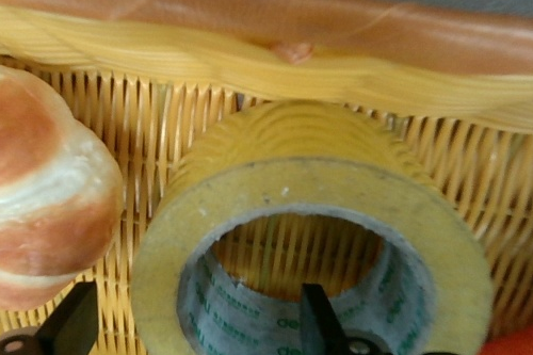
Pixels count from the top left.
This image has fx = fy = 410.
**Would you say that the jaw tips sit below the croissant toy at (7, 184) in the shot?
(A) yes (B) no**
(A) yes

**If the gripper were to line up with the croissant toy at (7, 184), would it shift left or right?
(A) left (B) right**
(A) left

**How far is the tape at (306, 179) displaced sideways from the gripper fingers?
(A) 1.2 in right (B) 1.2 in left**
(A) 1.2 in right

